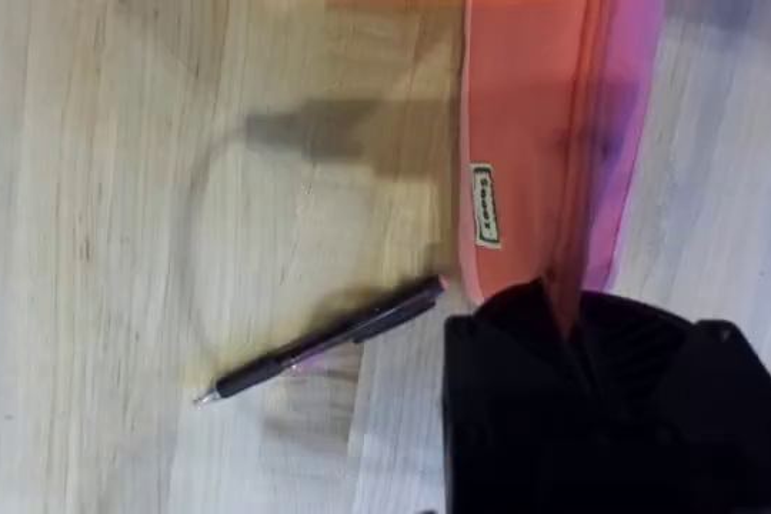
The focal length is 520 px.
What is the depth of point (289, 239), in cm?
26.8
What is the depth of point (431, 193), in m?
0.267
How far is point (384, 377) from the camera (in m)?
0.278
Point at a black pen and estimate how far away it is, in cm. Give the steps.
Position in the image: (407, 301)
Opposite edges: (197, 405), (445, 284)
Size in the image = sqrt((445 - 197)^2 + (405 - 284)^2) = 276 px
Actual size ≈ 14.7 cm
Depth = focal length * actual size / size in the image = 520 * 14.7 / 276 = 27.7 cm
